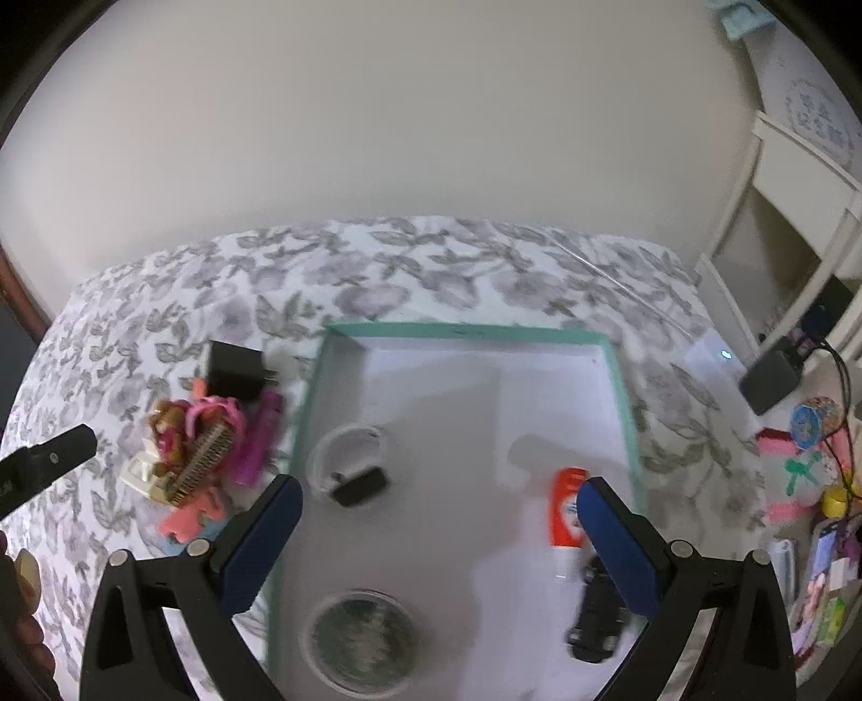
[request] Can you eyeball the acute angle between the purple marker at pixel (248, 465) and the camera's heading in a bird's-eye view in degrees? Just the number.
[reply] 14
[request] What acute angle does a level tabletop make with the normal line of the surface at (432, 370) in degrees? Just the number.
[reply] 89
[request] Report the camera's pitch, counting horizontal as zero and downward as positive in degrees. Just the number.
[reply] 53
